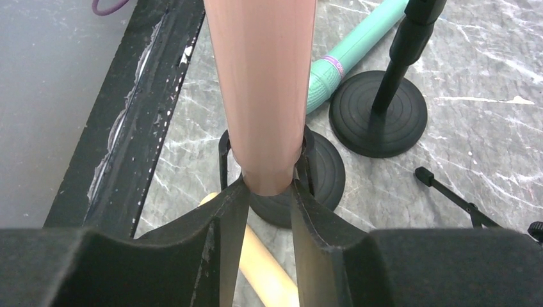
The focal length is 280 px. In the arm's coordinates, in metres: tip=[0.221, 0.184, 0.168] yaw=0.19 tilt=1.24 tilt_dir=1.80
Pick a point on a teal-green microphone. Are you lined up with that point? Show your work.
Teal-green microphone: at (355, 48)
Spot straight below the gripper: (265, 187)
Error right in the image ≈ 0.084 m
Error up in the image ≈ 0.198 m
Image right, in the arm's axes = (cos(yaw), sin(yaw)) = (cos(0.19), sin(0.19)) = (0.982, 0.189)
Image up, in the arm's axes = (-sin(yaw), cos(yaw)) = (-0.189, 0.982)
Move = error right × image right + error up × image up = 0.084 × (0.982, 0.189) + 0.198 × (-0.189, 0.982) = (0.045, 0.210) m
Goal = tip + move = (0.221, 0.184) + (0.045, 0.210) = (0.266, 0.394) m
Length of the move = √(0.045² + 0.210²) = 0.215 m
Lined up (within 0.02 m)? 0.215 ≥ 0.02, so no
